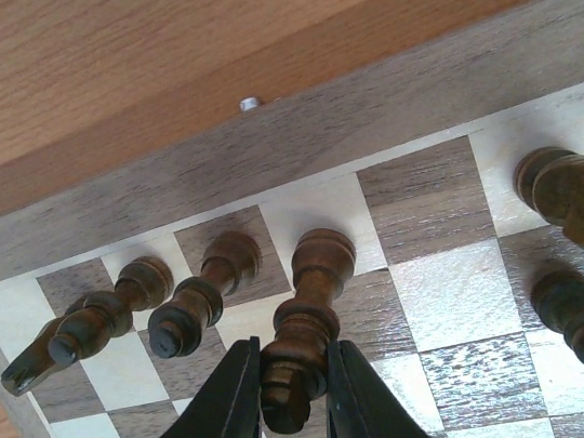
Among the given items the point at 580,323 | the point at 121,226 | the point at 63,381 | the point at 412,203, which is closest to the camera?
the point at 580,323

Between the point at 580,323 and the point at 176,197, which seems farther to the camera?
the point at 176,197

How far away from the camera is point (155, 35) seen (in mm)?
143

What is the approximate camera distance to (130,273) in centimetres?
13.2

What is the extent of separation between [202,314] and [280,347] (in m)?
0.022

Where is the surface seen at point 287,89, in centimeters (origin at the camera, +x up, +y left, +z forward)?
(4.3, 0.2, 13.9)

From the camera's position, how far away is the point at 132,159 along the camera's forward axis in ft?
0.438

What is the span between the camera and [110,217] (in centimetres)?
14.0

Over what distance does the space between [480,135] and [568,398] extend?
0.083m

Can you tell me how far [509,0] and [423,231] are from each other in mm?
71

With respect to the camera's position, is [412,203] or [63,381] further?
[63,381]

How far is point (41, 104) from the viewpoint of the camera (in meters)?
0.160

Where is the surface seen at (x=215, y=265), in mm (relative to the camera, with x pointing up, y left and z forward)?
(-13, 21, 116)

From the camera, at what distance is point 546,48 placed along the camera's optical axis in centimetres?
10.0

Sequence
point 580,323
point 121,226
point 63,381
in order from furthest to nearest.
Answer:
point 63,381 > point 121,226 > point 580,323

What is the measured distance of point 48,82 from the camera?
0.513ft

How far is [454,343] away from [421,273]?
2.5 cm

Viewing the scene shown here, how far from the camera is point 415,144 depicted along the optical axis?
11.3cm

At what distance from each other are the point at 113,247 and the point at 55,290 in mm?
33

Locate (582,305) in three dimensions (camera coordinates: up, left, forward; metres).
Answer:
(-0.021, -0.071, 0.103)

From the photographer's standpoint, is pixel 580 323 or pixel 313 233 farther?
pixel 313 233

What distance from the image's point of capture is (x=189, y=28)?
14.0cm

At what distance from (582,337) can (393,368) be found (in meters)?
0.055
